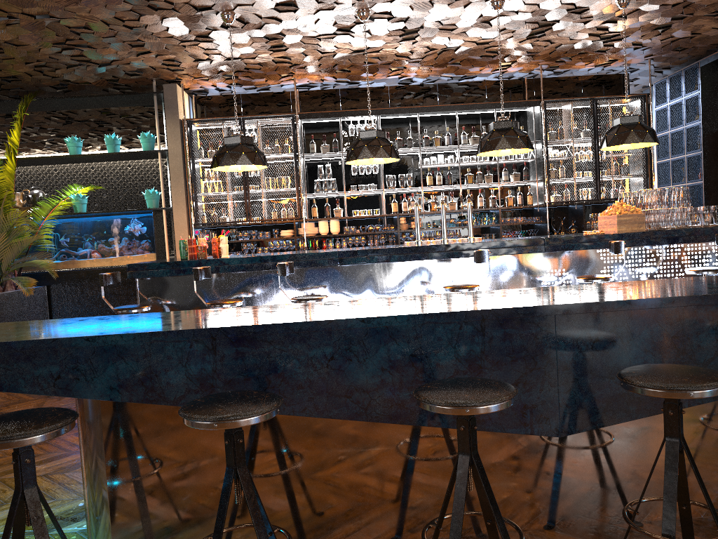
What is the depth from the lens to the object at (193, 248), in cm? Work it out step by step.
Edges: (191, 237), (193, 260)
Actual size parallel to the image plane ≈ 22.7 cm
Size in pixels = √((193 − 191)² + (260 − 237)²) = 23 px
Focal length ≈ 620 px
Depth = focal length × actual size ÷ size in pixels = 620 × 22.7 ÷ 23 = 611.9 cm
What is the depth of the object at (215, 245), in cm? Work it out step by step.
Edges: (214, 233), (214, 258)
Actual size parallel to the image plane ≈ 26.1 cm
Size in pixels = 258 − 233 = 25 px
Depth = focal length × actual size ÷ size in pixels = 620 × 26.1 ÷ 25 = 647.3 cm
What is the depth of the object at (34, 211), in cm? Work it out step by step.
Edges: (19, 209), (45, 211)
Actual size parallel to the image plane ≈ 38.0 cm
Size in pixels = √((45 − 19)² + (211 − 209)²) = 26 px
Depth = focal length × actual size ÷ size in pixels = 620 × 38.0 ÷ 26 = 906.2 cm
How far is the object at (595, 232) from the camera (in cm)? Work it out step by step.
Edges: (582, 233), (604, 232)
Actual size parallel to the image plane ≈ 21.8 cm
Size in pixels = √((604 − 582)² + (233 − 232)²) = 22 px
Depth = focal length × actual size ÷ size in pixels = 620 × 21.8 ÷ 22 = 614.4 cm
